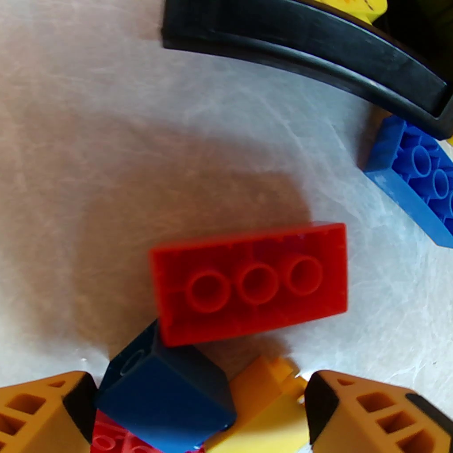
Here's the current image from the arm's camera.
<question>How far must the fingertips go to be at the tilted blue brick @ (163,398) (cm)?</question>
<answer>~1 cm.</answer>
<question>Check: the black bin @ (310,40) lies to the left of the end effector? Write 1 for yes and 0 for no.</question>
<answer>0</answer>
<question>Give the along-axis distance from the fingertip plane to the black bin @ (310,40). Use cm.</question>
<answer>~3 cm.</answer>
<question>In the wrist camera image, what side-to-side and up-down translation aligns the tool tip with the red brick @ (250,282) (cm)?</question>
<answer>Right by 2 cm, then up by 3 cm.</answer>
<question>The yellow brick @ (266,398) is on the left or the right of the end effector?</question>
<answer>Right.</answer>
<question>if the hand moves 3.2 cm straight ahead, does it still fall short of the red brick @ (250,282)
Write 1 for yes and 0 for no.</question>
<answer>0</answer>
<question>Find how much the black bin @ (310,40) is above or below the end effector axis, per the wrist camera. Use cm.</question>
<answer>Up by 10 cm.</answer>
